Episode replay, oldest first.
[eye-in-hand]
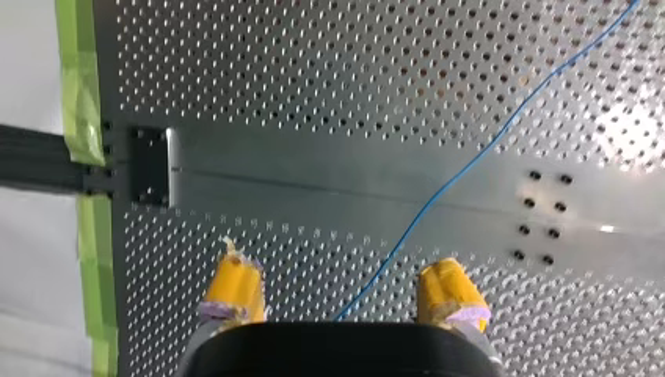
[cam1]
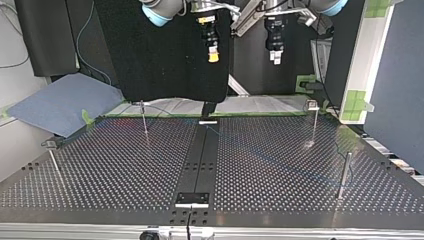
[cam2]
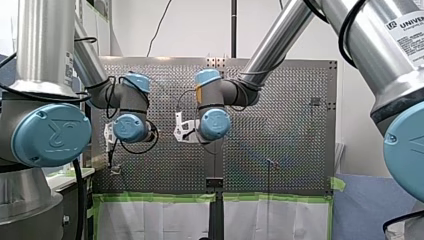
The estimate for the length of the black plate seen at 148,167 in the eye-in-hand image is 9.5 centimeters.
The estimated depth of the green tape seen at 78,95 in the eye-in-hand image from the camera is 57.5 centimeters.
